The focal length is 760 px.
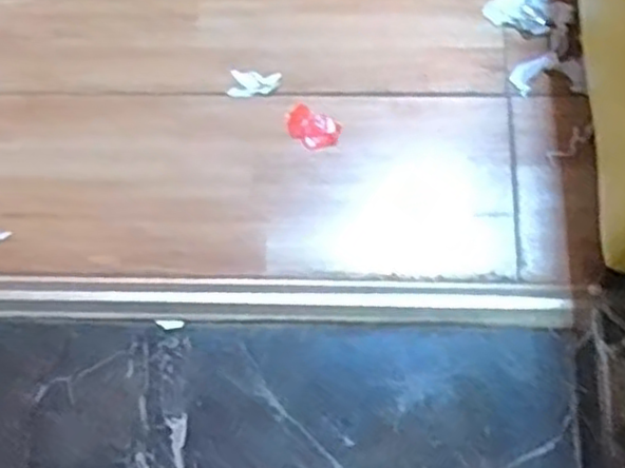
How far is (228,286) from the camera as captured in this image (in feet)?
2.321

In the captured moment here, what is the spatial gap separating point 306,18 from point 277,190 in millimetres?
206

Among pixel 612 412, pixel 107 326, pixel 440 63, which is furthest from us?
pixel 440 63

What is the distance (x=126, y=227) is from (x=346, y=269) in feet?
0.719

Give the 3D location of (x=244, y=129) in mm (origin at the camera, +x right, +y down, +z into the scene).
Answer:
(-69, -106, 770)

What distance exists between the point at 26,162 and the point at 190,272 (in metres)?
0.209

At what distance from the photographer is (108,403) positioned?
26.53 inches

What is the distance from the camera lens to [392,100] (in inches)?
30.25

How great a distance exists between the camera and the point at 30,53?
0.812 meters

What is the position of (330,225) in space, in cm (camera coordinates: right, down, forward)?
(1.8, -0.9, 72.7)

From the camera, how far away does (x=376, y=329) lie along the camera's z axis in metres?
0.677

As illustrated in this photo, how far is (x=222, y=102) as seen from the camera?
78.5cm

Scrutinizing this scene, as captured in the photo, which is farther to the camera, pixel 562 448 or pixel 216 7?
pixel 216 7

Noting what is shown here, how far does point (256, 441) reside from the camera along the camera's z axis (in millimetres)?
658

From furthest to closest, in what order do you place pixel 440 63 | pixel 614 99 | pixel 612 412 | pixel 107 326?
pixel 440 63 > pixel 107 326 > pixel 614 99 > pixel 612 412

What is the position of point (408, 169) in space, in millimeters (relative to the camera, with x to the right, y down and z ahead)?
(94, -63, 740)

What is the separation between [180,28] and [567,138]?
42.0 centimetres

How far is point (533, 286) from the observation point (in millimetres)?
695

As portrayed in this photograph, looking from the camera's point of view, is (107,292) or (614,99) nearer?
(614,99)

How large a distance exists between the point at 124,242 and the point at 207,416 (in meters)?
0.189

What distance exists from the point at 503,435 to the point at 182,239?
0.342 m

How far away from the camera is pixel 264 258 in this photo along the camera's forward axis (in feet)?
2.352
